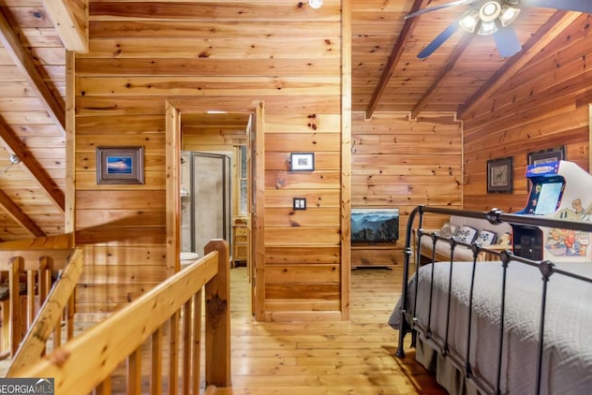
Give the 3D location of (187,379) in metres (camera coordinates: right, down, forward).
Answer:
(-0.45, 0.75, 1.20)

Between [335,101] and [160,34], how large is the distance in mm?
1715

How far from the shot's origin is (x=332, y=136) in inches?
107

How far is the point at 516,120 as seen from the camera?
12.7ft

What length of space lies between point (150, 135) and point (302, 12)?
5.91 ft

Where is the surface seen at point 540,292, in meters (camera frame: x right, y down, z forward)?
(1.07, 0.42, 1.29)

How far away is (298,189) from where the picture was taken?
2737 millimetres

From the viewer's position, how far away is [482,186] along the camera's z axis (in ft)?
14.9

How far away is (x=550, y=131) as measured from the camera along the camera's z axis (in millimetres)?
3361

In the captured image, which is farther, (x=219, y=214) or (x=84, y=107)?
(x=219, y=214)

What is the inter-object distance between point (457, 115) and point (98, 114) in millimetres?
5168

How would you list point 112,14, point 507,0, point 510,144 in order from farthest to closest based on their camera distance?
point 510,144
point 112,14
point 507,0

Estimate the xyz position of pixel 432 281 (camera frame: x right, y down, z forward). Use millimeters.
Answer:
(852, 525, 1834)

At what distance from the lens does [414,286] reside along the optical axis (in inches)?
81.2

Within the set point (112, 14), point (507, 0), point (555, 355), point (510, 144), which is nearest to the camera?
point (555, 355)

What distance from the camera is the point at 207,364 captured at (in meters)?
1.46

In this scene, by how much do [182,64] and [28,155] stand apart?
2589 mm

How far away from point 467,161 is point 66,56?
217 inches

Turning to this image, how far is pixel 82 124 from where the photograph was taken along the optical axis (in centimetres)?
269

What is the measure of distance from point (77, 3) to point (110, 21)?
0.82ft

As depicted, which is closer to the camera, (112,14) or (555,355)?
(555,355)

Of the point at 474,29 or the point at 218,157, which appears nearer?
the point at 474,29

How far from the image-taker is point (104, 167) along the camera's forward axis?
8.87ft
